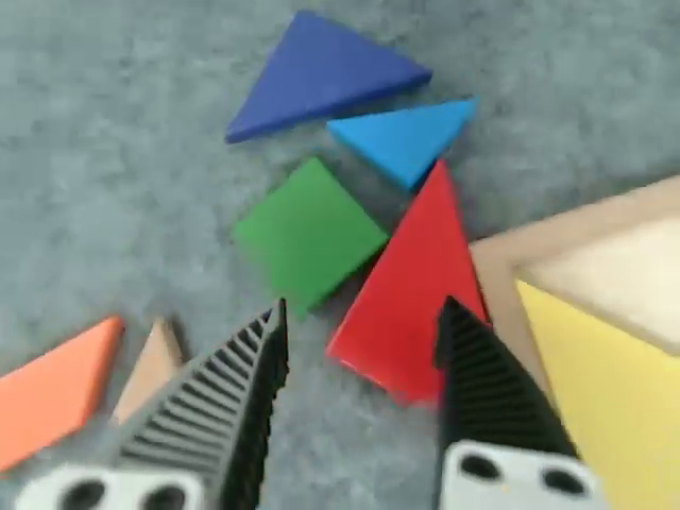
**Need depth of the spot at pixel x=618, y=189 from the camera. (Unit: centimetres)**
about 15.3 centimetres

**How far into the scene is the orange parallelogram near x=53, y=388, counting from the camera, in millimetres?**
about 151 millimetres

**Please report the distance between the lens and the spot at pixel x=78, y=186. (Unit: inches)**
about 6.4 inches

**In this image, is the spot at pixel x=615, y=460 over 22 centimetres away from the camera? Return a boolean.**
false

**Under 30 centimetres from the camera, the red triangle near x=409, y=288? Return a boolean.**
true

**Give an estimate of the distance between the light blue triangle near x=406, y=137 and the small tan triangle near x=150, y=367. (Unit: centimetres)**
about 10.6 centimetres

